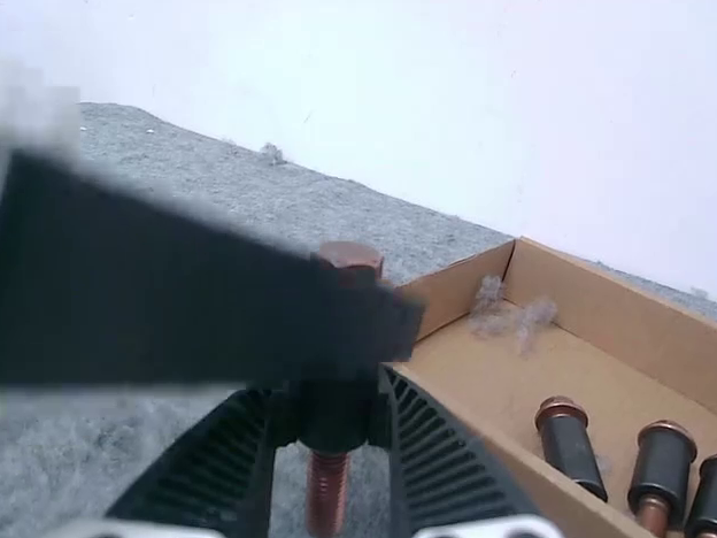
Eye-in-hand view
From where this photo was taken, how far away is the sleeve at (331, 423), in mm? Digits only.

116

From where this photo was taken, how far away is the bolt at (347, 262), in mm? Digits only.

105

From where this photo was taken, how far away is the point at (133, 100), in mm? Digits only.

621

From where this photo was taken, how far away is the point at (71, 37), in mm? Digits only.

638

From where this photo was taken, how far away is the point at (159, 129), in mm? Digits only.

597

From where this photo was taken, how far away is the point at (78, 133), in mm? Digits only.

549

